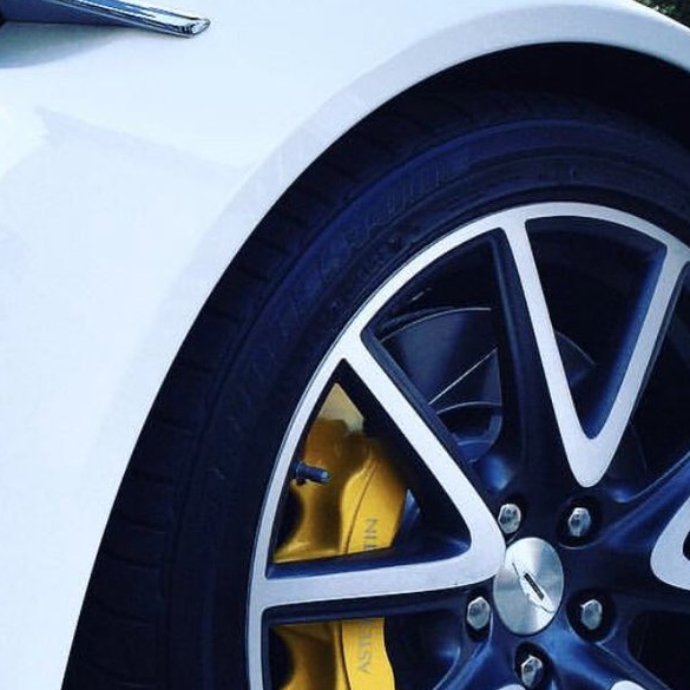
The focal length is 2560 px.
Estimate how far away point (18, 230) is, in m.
1.42
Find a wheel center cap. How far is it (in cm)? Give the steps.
Pixel: (529, 586)
Edges: (520, 636), (537, 538)
Apparent size = √((537 - 520)² + (636 - 538)²) = 99 px
True size ≈ 6.4 cm
Depth = focal length × true size / apparent size = 2560 × 6.4 / 99 = 165.5 cm
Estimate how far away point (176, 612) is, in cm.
149.6
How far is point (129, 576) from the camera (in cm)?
149.4
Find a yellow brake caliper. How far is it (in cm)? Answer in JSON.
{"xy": [345, 648], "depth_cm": 164.9}
